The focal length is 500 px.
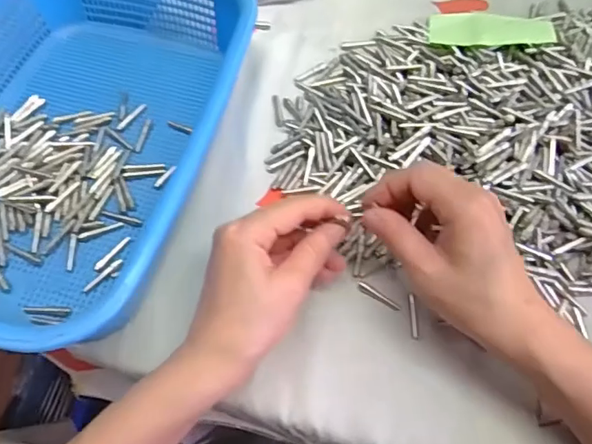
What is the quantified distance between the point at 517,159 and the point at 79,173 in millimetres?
309

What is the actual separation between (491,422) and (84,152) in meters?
0.326

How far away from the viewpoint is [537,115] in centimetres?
35.5

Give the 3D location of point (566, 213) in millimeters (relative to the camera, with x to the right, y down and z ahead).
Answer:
(181, -6, 332)

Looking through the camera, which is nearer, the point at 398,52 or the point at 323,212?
the point at 323,212

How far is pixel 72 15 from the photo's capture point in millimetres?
414

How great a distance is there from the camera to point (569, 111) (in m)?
0.356

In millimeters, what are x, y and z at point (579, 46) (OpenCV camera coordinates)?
(218, -135, 378)

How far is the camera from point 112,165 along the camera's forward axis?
0.365 m

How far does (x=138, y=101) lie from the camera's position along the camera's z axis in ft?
1.283

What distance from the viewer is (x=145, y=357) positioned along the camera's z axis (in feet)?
1.016

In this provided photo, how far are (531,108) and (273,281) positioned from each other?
0.755ft

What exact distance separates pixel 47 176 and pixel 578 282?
1.203 feet

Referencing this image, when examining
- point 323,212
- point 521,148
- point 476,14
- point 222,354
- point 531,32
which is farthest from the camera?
point 476,14

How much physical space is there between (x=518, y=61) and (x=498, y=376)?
0.236 m

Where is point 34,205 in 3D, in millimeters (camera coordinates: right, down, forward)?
(-179, -12, 348)

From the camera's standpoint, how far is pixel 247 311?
10.29 inches

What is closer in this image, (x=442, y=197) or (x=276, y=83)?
(x=442, y=197)

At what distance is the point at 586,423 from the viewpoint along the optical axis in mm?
248

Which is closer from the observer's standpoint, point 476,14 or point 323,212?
point 323,212

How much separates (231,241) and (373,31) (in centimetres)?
25.8

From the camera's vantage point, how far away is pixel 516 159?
0.344 meters

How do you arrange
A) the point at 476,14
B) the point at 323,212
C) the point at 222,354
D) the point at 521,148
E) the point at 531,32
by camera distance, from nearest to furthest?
the point at 222,354 < the point at 323,212 < the point at 521,148 < the point at 531,32 < the point at 476,14
